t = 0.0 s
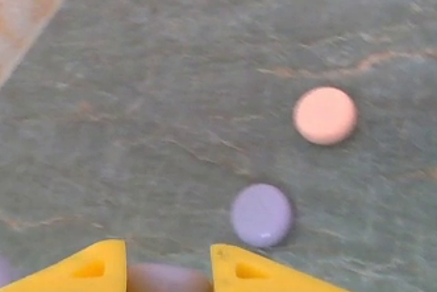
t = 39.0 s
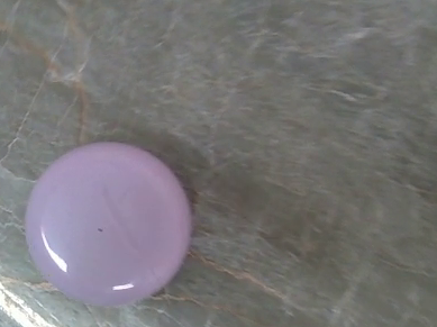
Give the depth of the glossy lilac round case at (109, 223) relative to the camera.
~12.5 cm
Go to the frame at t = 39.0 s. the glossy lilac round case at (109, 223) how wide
~4.8 cm
